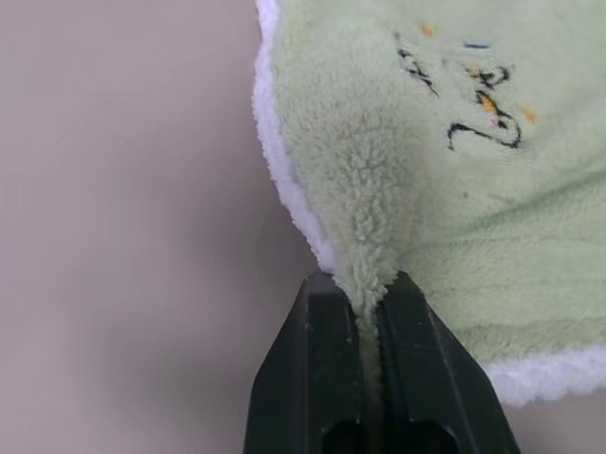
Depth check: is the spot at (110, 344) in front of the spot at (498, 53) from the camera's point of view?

Yes

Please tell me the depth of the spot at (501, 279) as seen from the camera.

About 10.5 cm

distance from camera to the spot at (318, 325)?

About 6.9 cm

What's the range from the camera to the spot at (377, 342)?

About 7.3 cm

